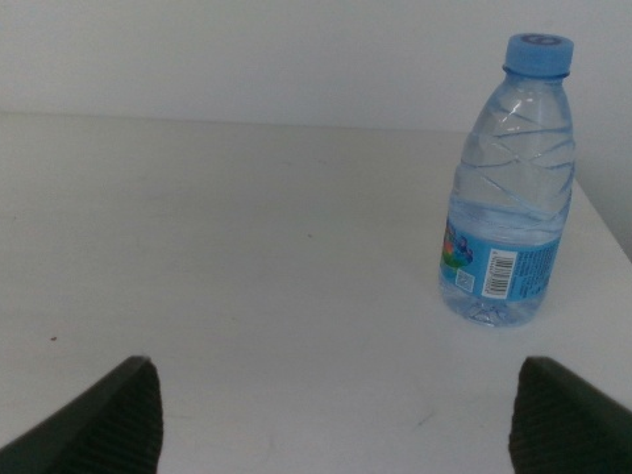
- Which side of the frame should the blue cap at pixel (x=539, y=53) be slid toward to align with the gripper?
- left
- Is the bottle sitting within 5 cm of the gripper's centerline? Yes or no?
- no
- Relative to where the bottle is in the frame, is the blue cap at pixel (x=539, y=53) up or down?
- up
